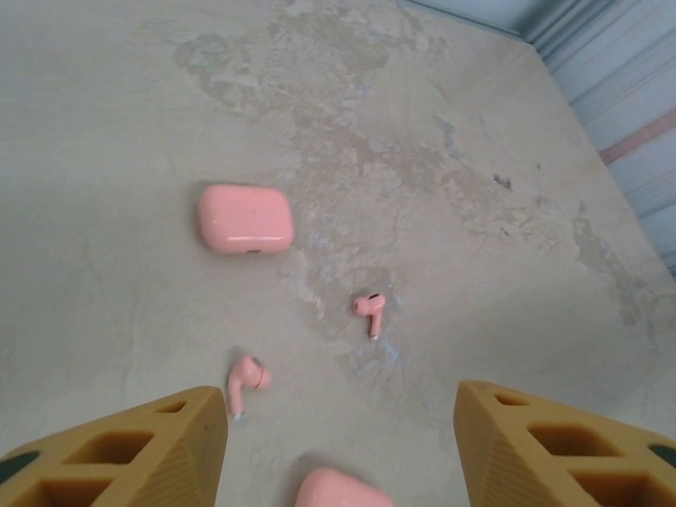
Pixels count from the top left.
the earbuds L/R of the fingertips: right
the earbuds forward separation from the fingertips along the tool axis (cm): 17.0
